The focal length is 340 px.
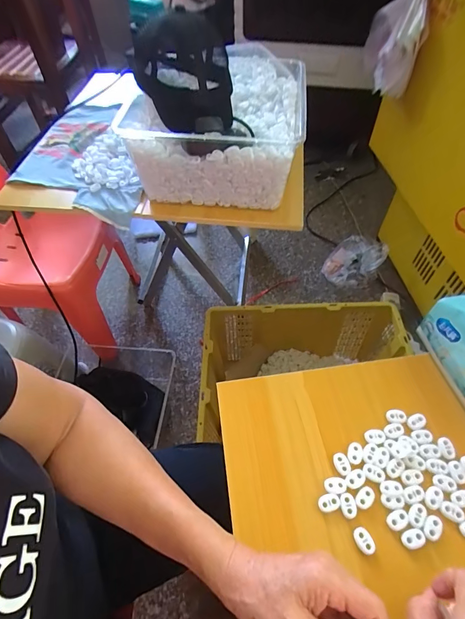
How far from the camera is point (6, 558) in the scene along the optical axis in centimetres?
18.9

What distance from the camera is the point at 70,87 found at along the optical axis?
1.71m

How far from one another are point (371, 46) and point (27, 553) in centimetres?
119.2

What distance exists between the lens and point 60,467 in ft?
1.06

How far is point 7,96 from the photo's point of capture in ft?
6.04

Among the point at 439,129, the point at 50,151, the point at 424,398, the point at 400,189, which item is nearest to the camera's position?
the point at 424,398

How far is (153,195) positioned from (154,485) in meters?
0.49

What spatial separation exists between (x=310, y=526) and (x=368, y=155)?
156.7cm

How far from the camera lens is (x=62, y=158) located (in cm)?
71.8

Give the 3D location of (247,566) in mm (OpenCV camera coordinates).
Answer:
(12, 213, 276)

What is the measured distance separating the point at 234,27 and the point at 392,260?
102.2 cm

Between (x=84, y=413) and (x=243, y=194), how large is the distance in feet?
1.42

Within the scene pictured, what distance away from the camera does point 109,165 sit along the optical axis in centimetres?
68.4

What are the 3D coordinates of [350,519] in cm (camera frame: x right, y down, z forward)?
(11.9, 21.1, 33.5)

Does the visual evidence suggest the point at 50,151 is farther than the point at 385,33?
No

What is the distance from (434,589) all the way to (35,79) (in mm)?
1761

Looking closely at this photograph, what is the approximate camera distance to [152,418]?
2.993 feet

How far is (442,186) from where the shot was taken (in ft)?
3.45

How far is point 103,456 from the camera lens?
319mm

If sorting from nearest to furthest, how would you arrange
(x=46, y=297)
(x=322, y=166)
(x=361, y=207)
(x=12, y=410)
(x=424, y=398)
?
(x=12, y=410) < (x=424, y=398) < (x=46, y=297) < (x=361, y=207) < (x=322, y=166)

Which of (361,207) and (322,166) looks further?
(322,166)

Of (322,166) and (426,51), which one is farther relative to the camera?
(322,166)

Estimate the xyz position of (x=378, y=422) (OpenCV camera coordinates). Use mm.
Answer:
(169, 130, 388)
